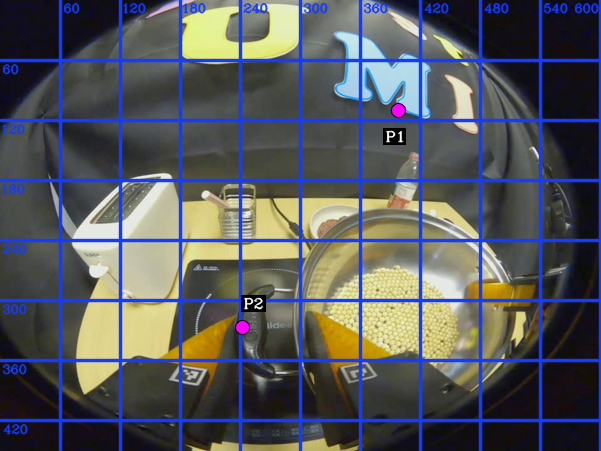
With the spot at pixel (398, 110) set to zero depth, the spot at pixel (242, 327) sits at -0.330 m.
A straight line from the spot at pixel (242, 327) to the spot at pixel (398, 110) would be 0.652 m long.
